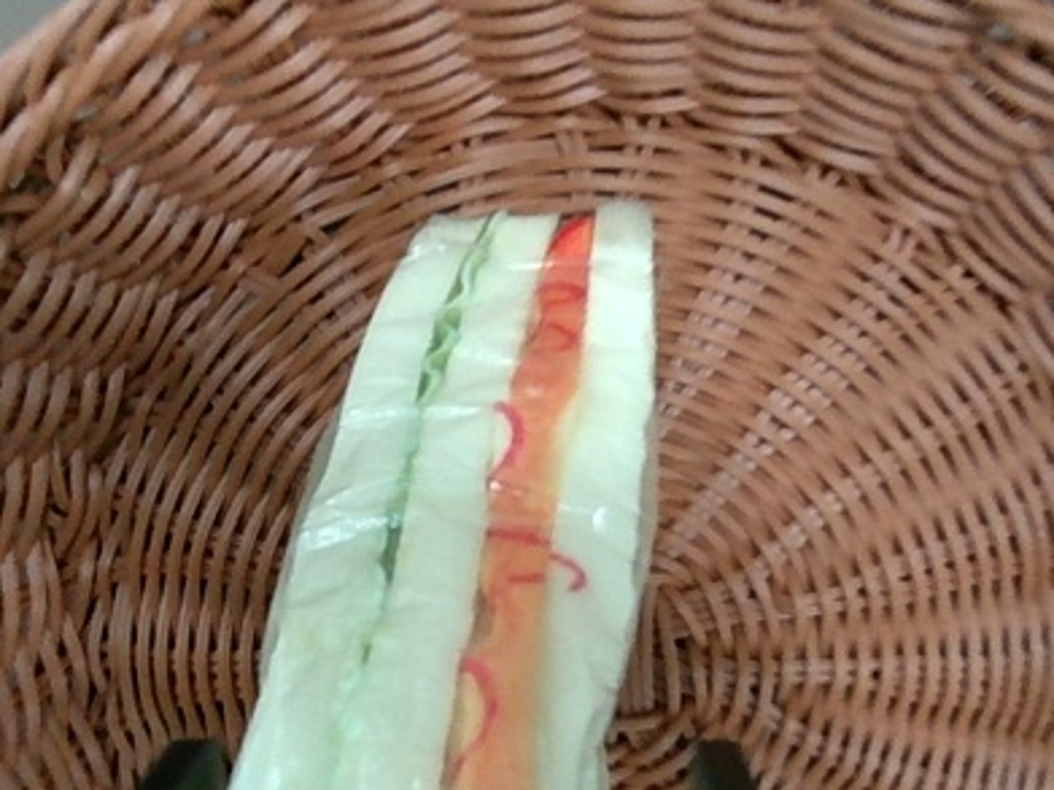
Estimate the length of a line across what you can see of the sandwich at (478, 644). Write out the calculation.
Actual size ~ 5.0 cm
Endpoints: (267, 629), (627, 656)
Apparent size = sqrt((627 - 267)**2 + (656 - 629)**2) = 361 px
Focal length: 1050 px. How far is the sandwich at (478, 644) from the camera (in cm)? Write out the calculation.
Distance = focal length * actual size / apparent size = 1050 * 5.0 / 361 = 14.5 cm
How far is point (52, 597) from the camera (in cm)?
22.3
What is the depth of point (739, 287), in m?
0.216
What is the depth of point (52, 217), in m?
0.186
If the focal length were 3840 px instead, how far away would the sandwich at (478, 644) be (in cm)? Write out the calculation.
Distance = focal length * actual size / apparent size = 3840 * 5.0 / 361 = 53.2 cm
